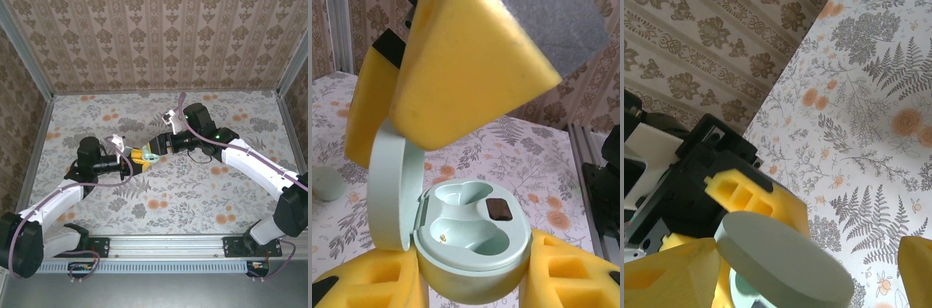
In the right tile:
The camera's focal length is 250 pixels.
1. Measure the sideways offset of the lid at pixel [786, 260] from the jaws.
0.9 cm left.
